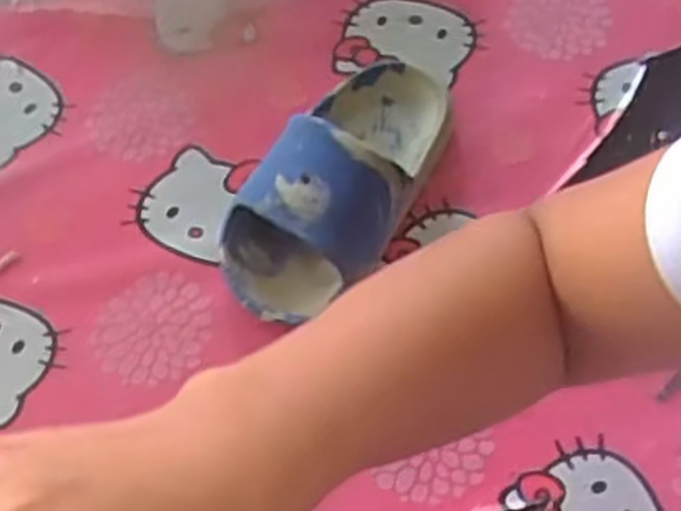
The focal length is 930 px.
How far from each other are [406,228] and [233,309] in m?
0.112

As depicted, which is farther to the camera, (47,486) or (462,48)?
(462,48)

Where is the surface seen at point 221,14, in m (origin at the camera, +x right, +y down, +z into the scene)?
(-0.076, -0.154, 0.602)

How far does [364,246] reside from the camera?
0.496 m

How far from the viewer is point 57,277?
51.9cm

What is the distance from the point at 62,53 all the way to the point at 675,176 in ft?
1.367

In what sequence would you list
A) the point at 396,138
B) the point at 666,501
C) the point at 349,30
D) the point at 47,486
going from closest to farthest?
the point at 47,486, the point at 666,501, the point at 396,138, the point at 349,30

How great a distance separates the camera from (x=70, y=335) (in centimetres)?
50.6

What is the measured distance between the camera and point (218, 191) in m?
0.547

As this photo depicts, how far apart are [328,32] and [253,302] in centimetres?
21.2

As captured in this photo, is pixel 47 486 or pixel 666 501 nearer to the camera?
pixel 47 486

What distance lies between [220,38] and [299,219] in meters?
0.176

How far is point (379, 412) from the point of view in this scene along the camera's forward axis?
0.947ft

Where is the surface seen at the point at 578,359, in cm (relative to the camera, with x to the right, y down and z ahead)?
(8.9, 3.9, 35.3)

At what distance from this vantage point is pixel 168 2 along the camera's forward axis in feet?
1.986

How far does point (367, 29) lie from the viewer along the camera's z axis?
602 mm

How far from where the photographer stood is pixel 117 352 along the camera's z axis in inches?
19.49

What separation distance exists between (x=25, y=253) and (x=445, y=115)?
25.6 cm

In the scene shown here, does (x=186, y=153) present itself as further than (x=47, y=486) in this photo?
Yes

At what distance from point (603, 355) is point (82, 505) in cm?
21.4

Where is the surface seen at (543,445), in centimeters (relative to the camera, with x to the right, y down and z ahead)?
(10.3, 9.6, 47.1)

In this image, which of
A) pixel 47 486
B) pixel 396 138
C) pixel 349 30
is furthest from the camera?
pixel 349 30

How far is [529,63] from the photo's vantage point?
586 millimetres
